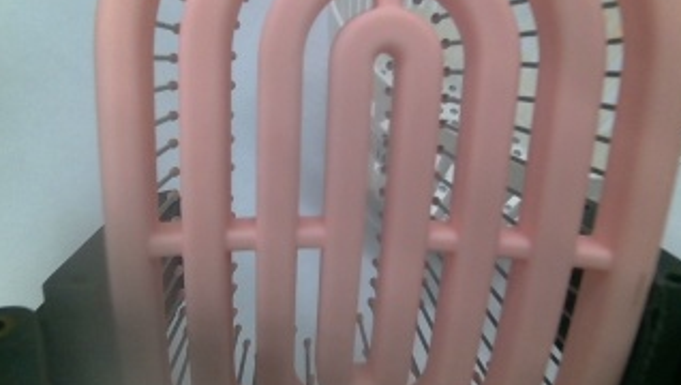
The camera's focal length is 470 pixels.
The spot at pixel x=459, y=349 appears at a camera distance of 7 cm.
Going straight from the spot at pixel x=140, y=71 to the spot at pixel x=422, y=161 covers 4 cm.
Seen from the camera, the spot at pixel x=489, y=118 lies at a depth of 6 cm.
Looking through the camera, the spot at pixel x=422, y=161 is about 6 cm away.
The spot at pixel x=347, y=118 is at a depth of 6 cm.
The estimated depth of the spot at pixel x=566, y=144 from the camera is 6 cm.
